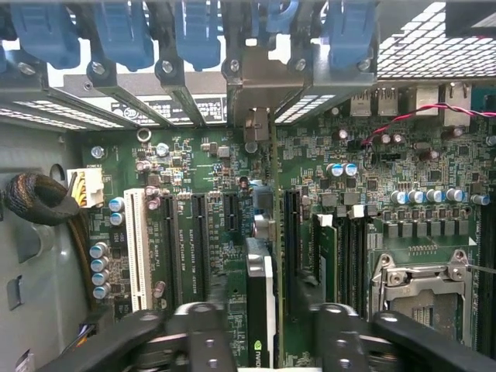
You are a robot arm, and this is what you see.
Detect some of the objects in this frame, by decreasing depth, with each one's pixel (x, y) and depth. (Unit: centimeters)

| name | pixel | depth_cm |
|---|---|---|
| black expansion slot | [489, 213] | 21.5 |
| black expansion slot | [173, 291] | 20.6 |
| black expansion slot | [231, 202] | 20.1 |
| black expansion slot | [198, 201] | 20.0 |
| black expansion slot | [291, 198] | 20.0 |
| blue capacitor | [100, 292] | 19.6 |
| blue capacitor | [98, 279] | 19.6 |
| blue capacitor | [98, 265] | 19.5 |
| blue capacitor | [99, 249] | 19.5 |
| green motherboard | [343, 208] | 19.2 |
| white expansion slot | [134, 198] | 18.8 |
| white power connector | [87, 189] | 17.8 |
| black braided cable | [38, 198] | 14.1 |
| blue plastic clip | [277, 21] | 8.4 |
| blue plastic clip | [198, 43] | 8.2 |
| blue plastic clip | [349, 25] | 8.0 |
| blue plastic clip | [125, 38] | 7.8 |
| blue plastic clip | [47, 32] | 7.7 |

